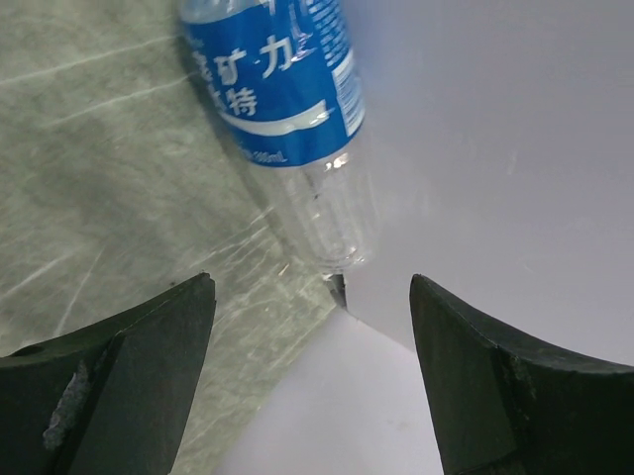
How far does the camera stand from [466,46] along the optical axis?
14.2cm

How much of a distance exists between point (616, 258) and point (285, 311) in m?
0.226

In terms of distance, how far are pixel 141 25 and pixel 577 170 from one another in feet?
0.593

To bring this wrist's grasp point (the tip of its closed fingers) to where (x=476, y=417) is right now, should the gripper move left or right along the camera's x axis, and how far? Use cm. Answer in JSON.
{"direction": "right", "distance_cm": 3.8}

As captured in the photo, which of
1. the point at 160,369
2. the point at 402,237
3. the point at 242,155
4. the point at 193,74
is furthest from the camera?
the point at 402,237

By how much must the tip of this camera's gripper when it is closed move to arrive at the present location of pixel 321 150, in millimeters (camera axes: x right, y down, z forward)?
(4, -57, 29)

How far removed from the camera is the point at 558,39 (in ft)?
0.395

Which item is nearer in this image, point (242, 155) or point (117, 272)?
point (117, 272)

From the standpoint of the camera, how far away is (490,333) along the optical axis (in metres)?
0.087

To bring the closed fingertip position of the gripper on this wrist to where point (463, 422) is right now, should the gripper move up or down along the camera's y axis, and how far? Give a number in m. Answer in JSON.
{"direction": "down", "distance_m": 0.025}

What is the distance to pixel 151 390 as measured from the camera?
96mm

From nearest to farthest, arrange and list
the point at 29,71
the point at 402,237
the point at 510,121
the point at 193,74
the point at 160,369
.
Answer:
the point at 160,369, the point at 29,71, the point at 510,121, the point at 193,74, the point at 402,237

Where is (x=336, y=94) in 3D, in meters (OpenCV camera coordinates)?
(0.005, -0.059, 0.163)

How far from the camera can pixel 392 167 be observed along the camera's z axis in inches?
8.71

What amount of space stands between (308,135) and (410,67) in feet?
0.170

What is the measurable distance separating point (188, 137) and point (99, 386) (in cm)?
13.8

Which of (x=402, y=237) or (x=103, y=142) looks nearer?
(x=103, y=142)

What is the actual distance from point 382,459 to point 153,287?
10.04 inches

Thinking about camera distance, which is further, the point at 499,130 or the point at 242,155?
the point at 242,155

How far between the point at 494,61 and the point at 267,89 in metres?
0.084

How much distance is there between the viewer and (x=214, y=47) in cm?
14.0

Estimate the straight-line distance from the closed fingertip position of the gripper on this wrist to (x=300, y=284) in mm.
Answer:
173

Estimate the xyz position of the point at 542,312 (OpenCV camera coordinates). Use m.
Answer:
(0.127, 0.045, 0.224)

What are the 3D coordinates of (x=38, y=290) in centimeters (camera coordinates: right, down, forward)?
(-11.9, 2.3, 16.0)

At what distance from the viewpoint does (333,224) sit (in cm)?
21.8

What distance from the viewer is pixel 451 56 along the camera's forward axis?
150 millimetres

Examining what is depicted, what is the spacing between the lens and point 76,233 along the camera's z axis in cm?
16.4
